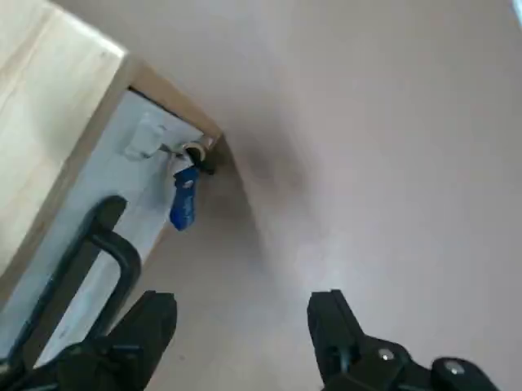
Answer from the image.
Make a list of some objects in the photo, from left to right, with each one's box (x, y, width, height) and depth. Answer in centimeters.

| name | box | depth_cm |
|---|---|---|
| wooden cabinet | [0, 0, 221, 359] | 12.2 |
| white adhesive hook | [123, 113, 42, 48] | 16.5 |

